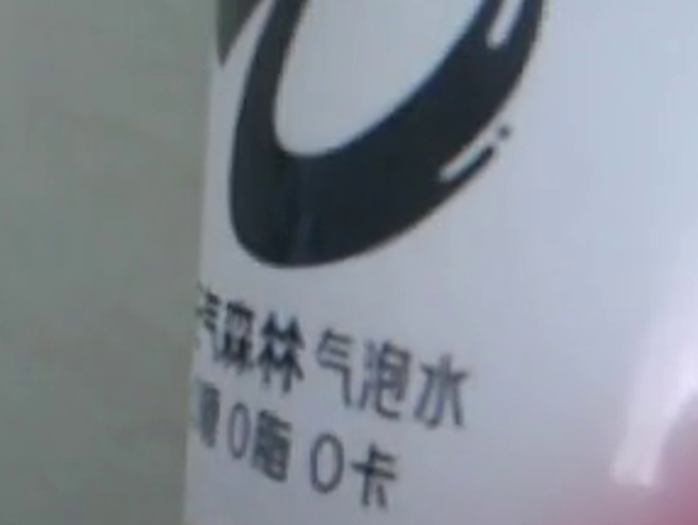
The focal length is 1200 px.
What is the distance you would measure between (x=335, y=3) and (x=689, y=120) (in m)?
0.025

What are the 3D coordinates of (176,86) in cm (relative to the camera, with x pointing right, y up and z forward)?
(-2.2, 2.2, 15.7)

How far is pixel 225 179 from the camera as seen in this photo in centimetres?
9.2

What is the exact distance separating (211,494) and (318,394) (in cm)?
1.5

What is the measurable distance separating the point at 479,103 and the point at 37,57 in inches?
3.80

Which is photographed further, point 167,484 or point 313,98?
point 167,484

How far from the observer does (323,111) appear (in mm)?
83

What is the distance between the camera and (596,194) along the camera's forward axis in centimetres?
7.7

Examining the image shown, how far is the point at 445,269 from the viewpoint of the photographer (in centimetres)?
7.9

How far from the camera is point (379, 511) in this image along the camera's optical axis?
3.20 inches

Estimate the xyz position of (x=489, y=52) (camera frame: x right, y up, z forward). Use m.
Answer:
(0.009, 0.014, 0.078)

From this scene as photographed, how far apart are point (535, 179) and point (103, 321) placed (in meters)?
0.093

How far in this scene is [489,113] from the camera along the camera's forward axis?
7.8 cm

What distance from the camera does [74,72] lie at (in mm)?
160

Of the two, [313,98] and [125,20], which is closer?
[313,98]

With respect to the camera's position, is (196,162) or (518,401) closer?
(518,401)

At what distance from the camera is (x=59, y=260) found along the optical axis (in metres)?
0.160

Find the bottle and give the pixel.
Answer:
(557, 252)
